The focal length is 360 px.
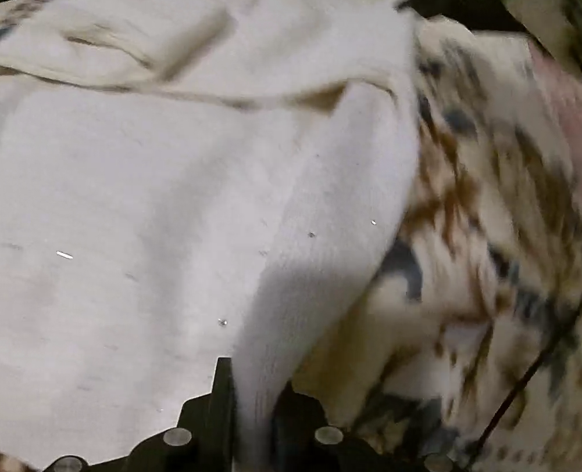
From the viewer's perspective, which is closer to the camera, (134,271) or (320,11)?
(134,271)

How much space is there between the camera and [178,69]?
25.9 cm

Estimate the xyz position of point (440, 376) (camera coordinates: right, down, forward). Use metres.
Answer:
(0.088, 0.077, 0.179)

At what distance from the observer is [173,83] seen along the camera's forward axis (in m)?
0.251

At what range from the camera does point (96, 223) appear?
0.184m

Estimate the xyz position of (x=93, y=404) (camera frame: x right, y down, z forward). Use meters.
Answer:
(-0.095, 0.081, 0.139)

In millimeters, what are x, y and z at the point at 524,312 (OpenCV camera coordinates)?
(169, 49, 211)

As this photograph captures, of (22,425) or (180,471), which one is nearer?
(180,471)

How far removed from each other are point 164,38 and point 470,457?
1.312 ft

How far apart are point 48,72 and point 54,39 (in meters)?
0.067

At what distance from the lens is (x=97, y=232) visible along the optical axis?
18.2cm

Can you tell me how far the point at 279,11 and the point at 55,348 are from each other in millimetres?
358

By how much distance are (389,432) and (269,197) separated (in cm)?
15.2

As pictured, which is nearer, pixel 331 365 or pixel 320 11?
pixel 331 365

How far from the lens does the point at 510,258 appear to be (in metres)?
0.230

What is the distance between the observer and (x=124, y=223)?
187 millimetres

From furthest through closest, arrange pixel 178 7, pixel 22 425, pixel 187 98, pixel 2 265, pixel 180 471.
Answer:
1. pixel 178 7
2. pixel 187 98
3. pixel 2 265
4. pixel 22 425
5. pixel 180 471

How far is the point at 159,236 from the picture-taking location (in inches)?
7.41

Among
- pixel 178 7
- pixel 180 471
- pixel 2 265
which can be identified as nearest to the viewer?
pixel 180 471

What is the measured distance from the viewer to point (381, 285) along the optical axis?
197 millimetres

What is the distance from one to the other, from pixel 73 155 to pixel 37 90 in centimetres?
10.5

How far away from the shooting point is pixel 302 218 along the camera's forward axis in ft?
0.497

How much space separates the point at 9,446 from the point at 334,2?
509 millimetres
